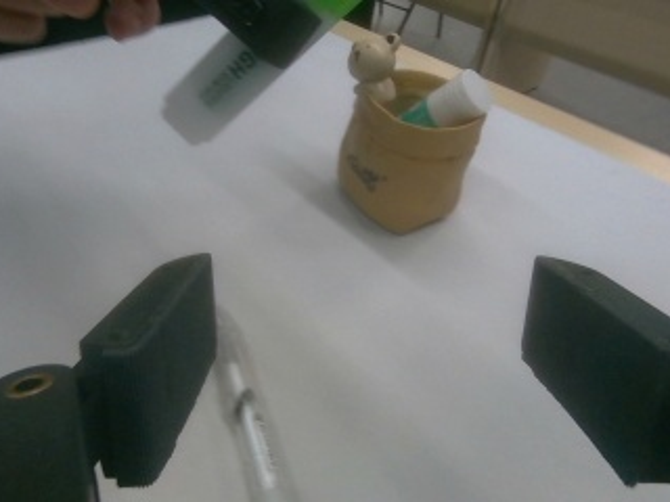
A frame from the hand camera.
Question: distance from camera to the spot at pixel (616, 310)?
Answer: approximately 3.0 inches

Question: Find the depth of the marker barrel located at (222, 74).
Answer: approximately 6.8 inches

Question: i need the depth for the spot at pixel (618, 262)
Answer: approximately 11.5 inches

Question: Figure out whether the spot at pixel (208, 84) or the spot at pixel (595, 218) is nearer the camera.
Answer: the spot at pixel (208, 84)

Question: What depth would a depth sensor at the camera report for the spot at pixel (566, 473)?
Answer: approximately 7.6 inches

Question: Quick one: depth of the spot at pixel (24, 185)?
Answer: approximately 11.5 inches

